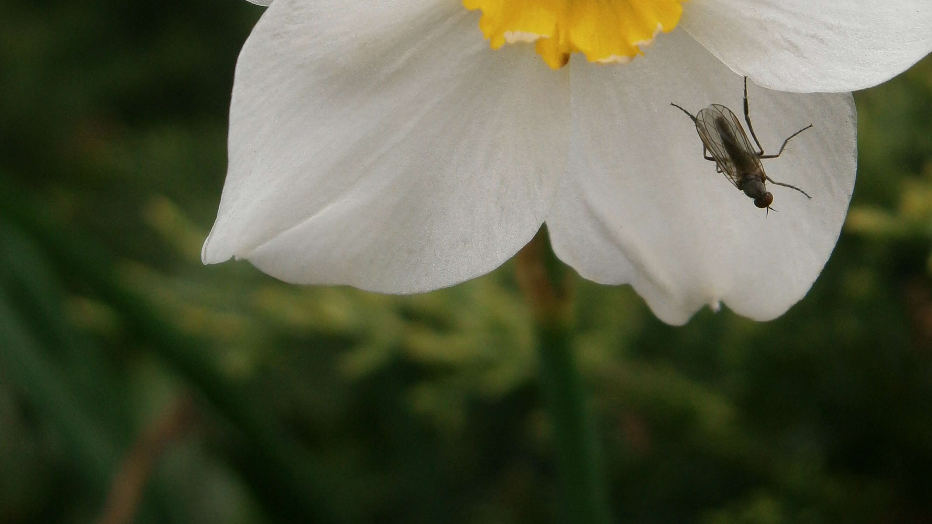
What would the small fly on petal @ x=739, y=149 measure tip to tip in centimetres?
approximately 1.0 centimeters
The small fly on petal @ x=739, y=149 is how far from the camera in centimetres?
approximately 12.4 centimeters
